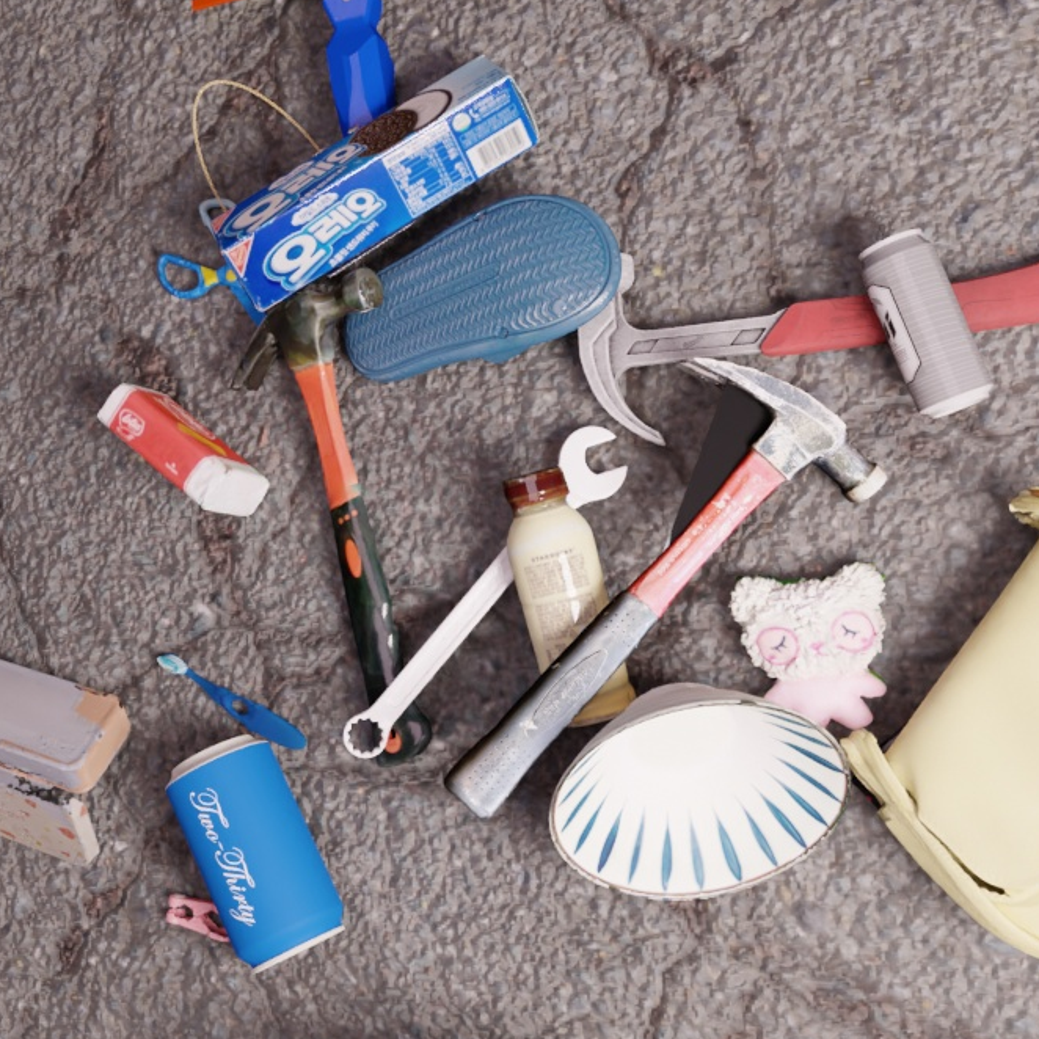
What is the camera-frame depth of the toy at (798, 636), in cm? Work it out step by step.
Edges: (853, 562), (853, 730)
Physical span across the line of sight ≈ 10.3 cm
Span in pixels = 730 - 562 = 168 px
Focal length ≈ 1440 px
Depth = focal length * physical span / span in pixels = 1440 * 10.3 / 168 = 88.3 cm
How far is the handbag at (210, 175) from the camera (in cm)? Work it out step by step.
Edges: (193, 96), (320, 148)
Physical span across the line of sight ≈ 10.1 cm
Span in pixels = sqrt((320 - 193)^2 + (148 - 96)^2) = 137 px
Depth = focal length * physical span / span in pixels = 1440 * 10.1 / 137 = 106.2 cm
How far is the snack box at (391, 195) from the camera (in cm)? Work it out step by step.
Edges: (234, 271), (519, 90)
Physical span across the line of sight ≈ 23.0 cm
Span in pixels = sqrt((519 - 234)^2 + (271 - 90)^2) = 338 px
Depth = focal length * physical span / span in pixels = 1440 * 23.0 / 338 = 98.0 cm
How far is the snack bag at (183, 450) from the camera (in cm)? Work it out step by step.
Edges: (112, 392), (255, 510)
Physical span across the line of sight ≈ 13.4 cm
Span in pixels = sqrt((255 - 112)^2 + (510 - 392)^2) = 185 px
Depth = focal length * physical span / span in pixels = 1440 * 13.4 / 185 = 104.3 cm
